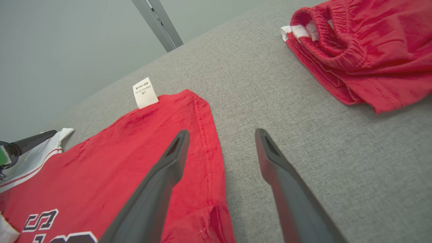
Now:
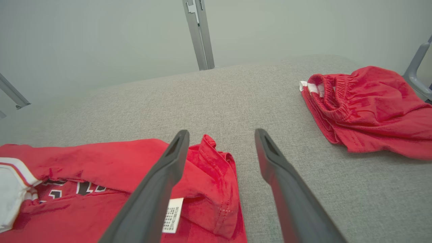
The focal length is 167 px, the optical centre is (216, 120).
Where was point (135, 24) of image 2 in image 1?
[77, 25]
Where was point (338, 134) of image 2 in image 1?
[353, 90]
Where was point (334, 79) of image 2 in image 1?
[327, 8]
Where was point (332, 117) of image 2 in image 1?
[340, 66]
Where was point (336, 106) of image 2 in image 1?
[342, 46]
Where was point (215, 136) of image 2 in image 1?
hidden
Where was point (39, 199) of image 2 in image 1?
out of view
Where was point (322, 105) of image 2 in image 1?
[320, 52]
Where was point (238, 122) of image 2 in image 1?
[212, 110]
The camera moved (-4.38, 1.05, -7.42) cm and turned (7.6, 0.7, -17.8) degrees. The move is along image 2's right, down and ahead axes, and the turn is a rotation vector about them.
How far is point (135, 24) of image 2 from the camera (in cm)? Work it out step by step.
In image 1: (77, 25)
Lens distortion: too large to triangulate
Depth by eye ~ 64.7 cm
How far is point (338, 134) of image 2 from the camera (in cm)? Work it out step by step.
In image 1: (353, 90)
Lens distortion: small
Corrected for the turn = (353, 90) rotated by (-7.6, -0.7, 17.8) degrees = (349, 155)
Parallax in y = 155 - 134 = 21 px
Pixels from centre = 155 - 120 = 35 px
Depth = (focal length * move down - pixels from centre * move ahead) / parallax = (167 * 1.05 - 35 * (-7.42)) / 21 = (175.35 - (-259.7)) / 21 = 435.05 / 21 = 20.7 cm
